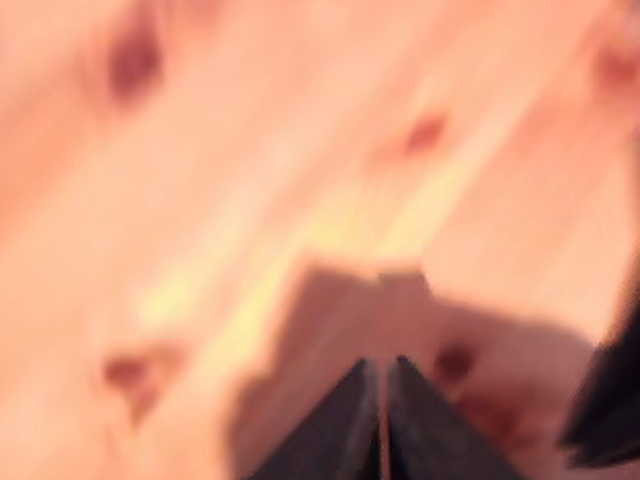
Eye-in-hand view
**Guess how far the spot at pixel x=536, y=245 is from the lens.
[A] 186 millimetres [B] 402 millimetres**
[B] 402 millimetres

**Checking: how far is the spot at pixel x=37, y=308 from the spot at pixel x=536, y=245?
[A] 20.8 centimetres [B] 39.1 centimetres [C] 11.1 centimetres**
[A] 20.8 centimetres

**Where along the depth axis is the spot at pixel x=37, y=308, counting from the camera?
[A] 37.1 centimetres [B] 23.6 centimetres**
[A] 37.1 centimetres

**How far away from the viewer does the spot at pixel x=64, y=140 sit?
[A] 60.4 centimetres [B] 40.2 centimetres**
[B] 40.2 centimetres

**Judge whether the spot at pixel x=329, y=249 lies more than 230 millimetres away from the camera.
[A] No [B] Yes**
[B] Yes

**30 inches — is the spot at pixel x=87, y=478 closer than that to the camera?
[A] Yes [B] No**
[A] Yes

